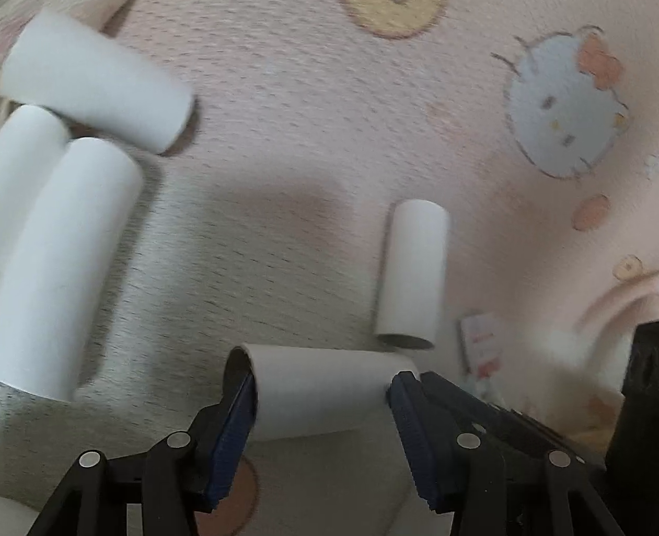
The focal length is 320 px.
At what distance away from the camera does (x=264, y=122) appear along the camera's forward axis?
0.552ft

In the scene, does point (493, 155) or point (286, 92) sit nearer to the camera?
point (286, 92)

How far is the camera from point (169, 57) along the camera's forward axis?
0.445ft

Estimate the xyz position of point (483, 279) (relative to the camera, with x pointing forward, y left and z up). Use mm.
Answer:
(309, -161, -10)

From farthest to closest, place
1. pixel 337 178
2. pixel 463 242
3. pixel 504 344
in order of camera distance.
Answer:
pixel 504 344 → pixel 463 242 → pixel 337 178

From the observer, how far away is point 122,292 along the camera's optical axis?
122 mm

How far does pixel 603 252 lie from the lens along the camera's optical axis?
1.131 ft

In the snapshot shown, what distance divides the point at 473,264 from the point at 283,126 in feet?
0.735

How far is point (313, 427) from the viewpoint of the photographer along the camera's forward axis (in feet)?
0.380

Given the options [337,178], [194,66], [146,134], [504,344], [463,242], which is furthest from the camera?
[504,344]

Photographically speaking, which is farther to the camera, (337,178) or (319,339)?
(337,178)

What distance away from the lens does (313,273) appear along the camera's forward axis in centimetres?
19.0

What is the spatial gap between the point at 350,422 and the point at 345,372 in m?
0.024

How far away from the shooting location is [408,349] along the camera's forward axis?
217mm

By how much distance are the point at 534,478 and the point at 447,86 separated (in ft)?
0.699

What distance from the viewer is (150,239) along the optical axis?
0.136 m

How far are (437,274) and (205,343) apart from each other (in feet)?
0.479

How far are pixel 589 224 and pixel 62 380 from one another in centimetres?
48.9

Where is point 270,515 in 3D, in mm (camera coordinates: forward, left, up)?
(125, 31, -125)

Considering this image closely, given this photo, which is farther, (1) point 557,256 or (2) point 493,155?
(1) point 557,256

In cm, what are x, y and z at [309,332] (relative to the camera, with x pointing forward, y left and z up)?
(17.7, 1.1, -3.6)

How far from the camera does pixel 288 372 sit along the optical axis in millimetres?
112

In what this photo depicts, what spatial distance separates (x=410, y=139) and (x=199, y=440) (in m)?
0.208
